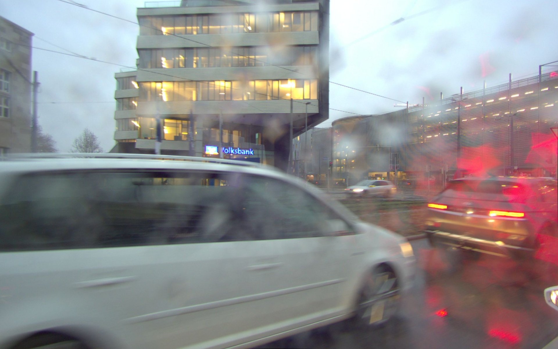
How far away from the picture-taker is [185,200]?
6.99 feet

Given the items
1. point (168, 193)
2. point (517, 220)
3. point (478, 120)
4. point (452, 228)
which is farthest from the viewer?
point (478, 120)

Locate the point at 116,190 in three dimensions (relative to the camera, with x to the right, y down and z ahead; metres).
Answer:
(-1.09, 0.08, 1.88)

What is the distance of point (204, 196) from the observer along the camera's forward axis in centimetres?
219

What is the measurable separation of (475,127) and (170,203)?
8555 centimetres

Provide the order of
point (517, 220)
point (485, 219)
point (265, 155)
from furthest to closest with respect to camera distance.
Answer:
1. point (265, 155)
2. point (485, 219)
3. point (517, 220)

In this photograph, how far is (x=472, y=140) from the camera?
7171 centimetres

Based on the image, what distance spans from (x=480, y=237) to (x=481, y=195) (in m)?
0.72

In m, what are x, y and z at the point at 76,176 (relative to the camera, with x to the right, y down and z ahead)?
(-1.25, 0.00, 1.76)

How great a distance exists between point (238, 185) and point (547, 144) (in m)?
21.2

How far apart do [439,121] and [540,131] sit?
6935 centimetres

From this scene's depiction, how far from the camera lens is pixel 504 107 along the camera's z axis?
2588 inches

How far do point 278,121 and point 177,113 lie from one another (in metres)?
12.3

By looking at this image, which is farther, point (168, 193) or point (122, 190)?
point (168, 193)

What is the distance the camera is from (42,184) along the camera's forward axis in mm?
1697

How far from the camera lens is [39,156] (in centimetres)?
194

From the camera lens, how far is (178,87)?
6.68ft

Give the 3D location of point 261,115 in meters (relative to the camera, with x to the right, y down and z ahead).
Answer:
(-2.35, -6.94, 33.91)

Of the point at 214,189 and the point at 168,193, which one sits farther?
the point at 214,189

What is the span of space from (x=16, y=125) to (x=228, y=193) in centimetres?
3686

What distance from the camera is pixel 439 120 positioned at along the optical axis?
78.9 meters

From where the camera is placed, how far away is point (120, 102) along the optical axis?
194 cm
